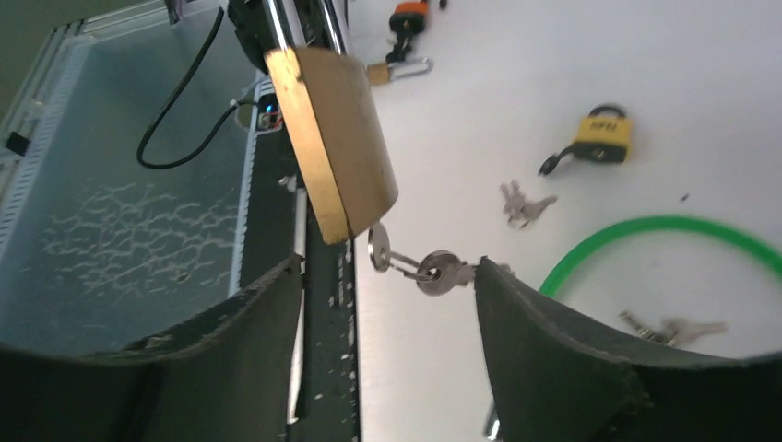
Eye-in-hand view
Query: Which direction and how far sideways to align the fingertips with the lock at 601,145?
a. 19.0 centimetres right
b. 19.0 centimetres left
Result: a
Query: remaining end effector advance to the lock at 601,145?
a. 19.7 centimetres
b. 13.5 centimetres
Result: a
